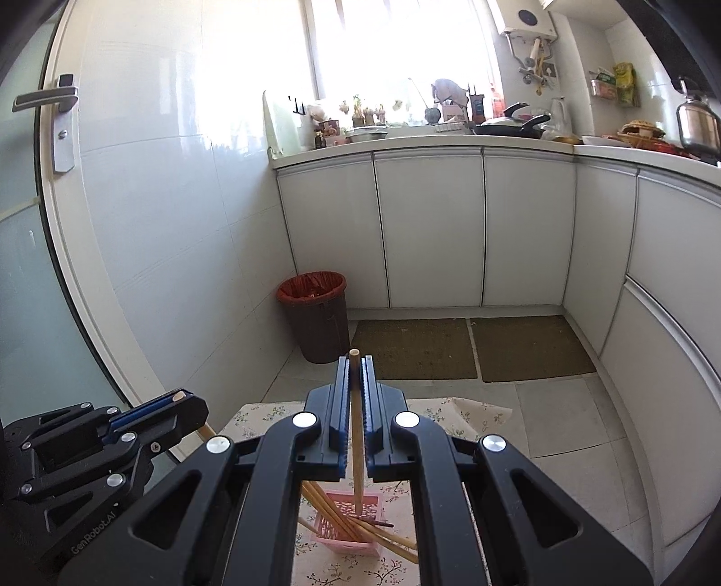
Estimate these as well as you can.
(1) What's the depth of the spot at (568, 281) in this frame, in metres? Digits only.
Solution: 0.945
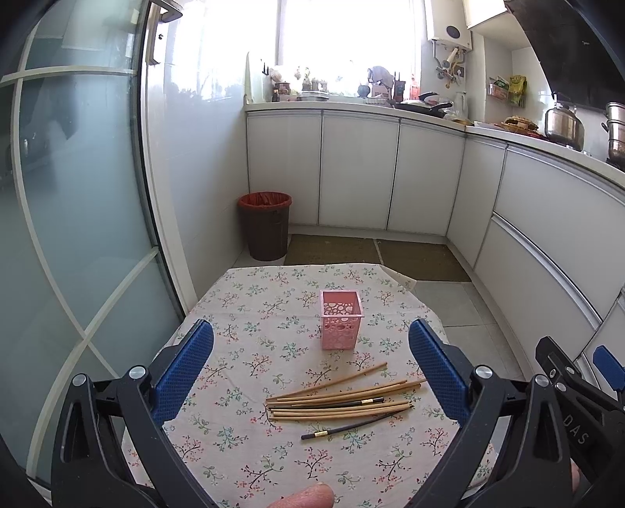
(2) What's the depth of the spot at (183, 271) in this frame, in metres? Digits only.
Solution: 0.530
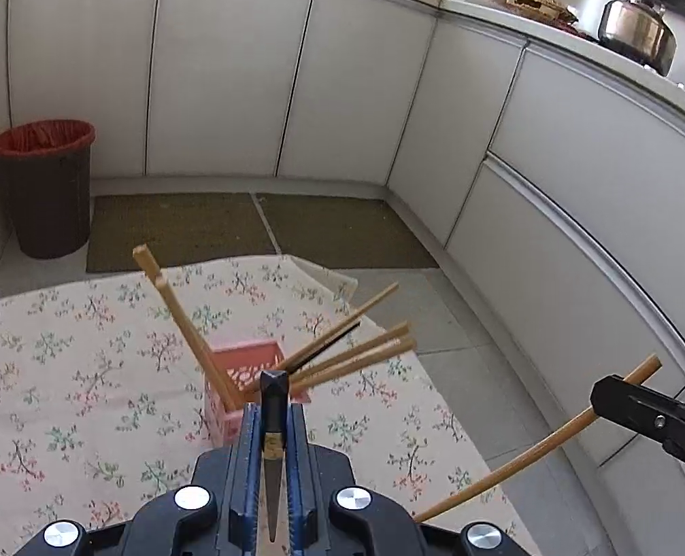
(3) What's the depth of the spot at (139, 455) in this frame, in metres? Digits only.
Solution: 0.344
